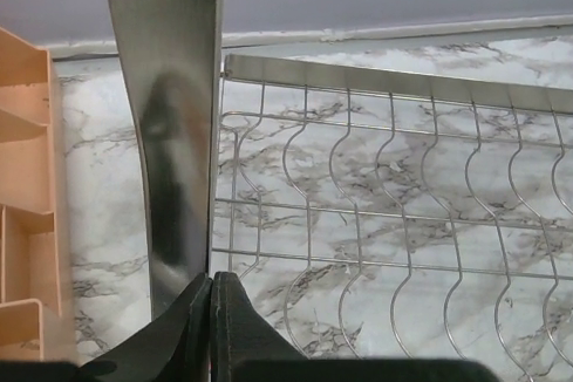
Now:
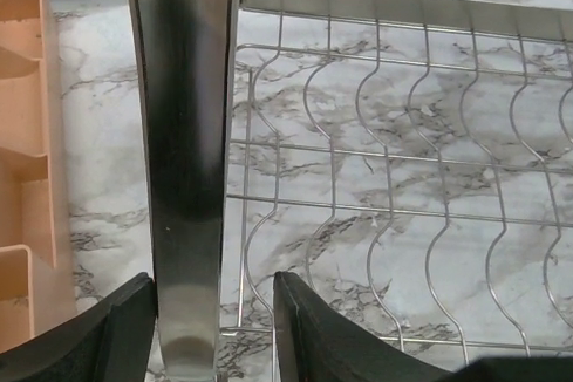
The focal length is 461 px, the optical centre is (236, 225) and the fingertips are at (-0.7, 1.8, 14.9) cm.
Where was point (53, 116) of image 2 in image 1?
[58, 175]
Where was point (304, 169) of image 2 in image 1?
[284, 221]
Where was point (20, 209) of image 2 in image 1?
[28, 259]
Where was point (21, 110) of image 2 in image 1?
[29, 170]
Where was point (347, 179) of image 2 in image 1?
[323, 230]
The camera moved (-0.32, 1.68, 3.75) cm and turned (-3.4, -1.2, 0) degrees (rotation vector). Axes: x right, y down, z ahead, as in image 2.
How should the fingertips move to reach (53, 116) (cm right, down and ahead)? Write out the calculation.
In image 1: (58, 175)
Lens distortion: small
With the camera's turn undone = (58, 175) rotated by (3.4, 1.2, 0) degrees = (68, 148)
Parallax in y = 148 − 116 = 32 px
Pixels from centre = 148 − 225 = -77 px
Depth = (focal length × move down − pixels from centre × move ahead) ÷ parallax = (461 × 1.68 − (-77) × 3.75) ÷ 32 = (774.48 − (-288.75)) ÷ 32 = 1063.23 ÷ 32 = 33.2 cm
Right of the camera = (x − centre x) × depth ÷ focal length = (53 − 236) × 33.2 ÷ 461 = -13.2 cm
Down from the camera = (y − centre y) × depth ÷ focal length = (116 − 225) × 33.2 ÷ 461 = -7.8 cm
From the fingertips = (right, down, depth) − fingertips = (-13.2, -7.8, 33.2) − (-0.7, 1.8, 14.9) = (-12.5, -9.6, 18.3) cm
Would closing now pinch that exact spot? no
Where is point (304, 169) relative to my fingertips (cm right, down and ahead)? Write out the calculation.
In image 1: (284, 221)
Lens distortion: small
With the camera's turn undone = (284, 221) rotated by (3.4, 1.2, 0) degrees = (294, 194)
Parallax in y = 194 − 169 = 25 px
Pixels from centre = 194 − 225 = -31 px
Depth = (focal length × move down − pixels from centre × move ahead) ÷ parallax = (461 × 1.68 − (-31) × 3.75) ÷ 25 = (774.48 − (-116.25)) ÷ 25 = 890.73 ÷ 25 = 35.6 cm
Right of the camera = (x − centre x) × depth ÷ focal length = (304 − 236) × 35.6 ÷ 461 = 5.3 cm
Down from the camera = (y − centre y) × depth ÷ focal length = (169 − 225) × 35.6 ÷ 461 = -4.3 cm
From the fingertips = (right, down, depth) − fingertips = (5.3, -4.3, 35.6) − (-0.7, 1.8, 14.9) = (6.0, -6.1, 20.7) cm
Would closing now pinch that exact spot? no
